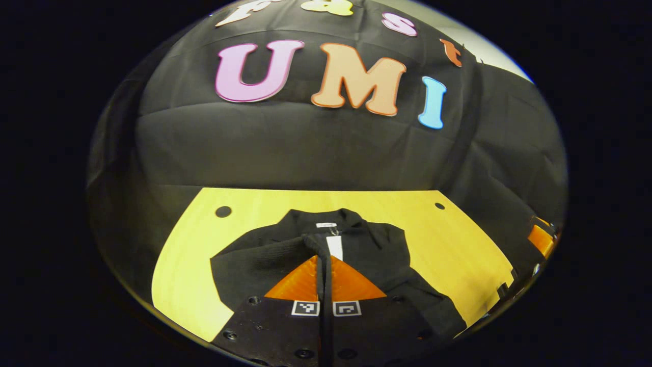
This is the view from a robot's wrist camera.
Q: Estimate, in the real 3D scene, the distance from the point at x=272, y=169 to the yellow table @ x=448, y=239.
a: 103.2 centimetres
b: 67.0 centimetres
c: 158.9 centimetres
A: b
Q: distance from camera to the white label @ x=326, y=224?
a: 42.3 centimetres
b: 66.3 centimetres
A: a
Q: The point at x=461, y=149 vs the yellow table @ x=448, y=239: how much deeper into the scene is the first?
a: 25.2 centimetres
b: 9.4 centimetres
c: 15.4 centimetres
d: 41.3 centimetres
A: a
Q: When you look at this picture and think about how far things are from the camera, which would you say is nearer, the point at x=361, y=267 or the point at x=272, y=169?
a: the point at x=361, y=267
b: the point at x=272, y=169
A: a
